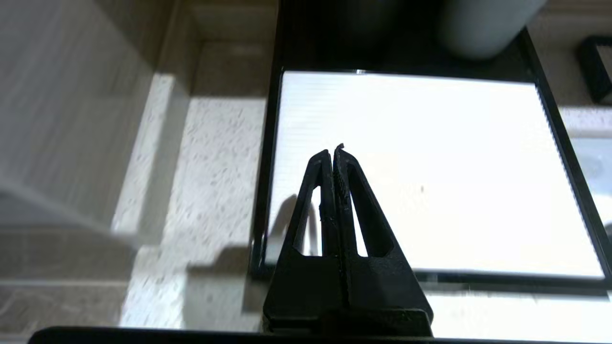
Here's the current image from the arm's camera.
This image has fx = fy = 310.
the spot at (218, 132) z-depth: 11.5 in
dist the spot at (186, 22) to the spot at (59, 99): 7.1 in
the spot at (80, 60) z distance from camera: 7.1 in
the spot at (23, 129)-to-spot at (186, 22) depth gap: 6.4 in
the spot at (410, 106) ↔ the spot at (218, 132) distance: 6.8 in
